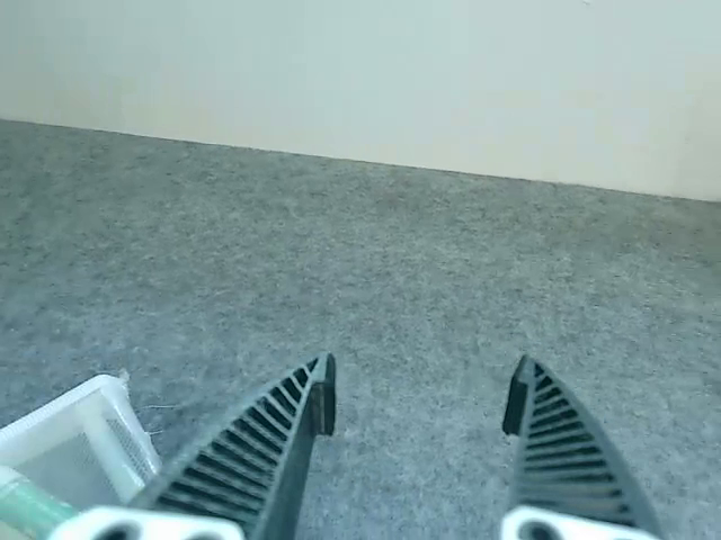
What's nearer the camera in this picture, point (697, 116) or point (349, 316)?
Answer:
point (349, 316)
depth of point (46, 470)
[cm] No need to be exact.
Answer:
25
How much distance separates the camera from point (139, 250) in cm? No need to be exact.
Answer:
38
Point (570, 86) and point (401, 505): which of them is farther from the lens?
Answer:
point (570, 86)
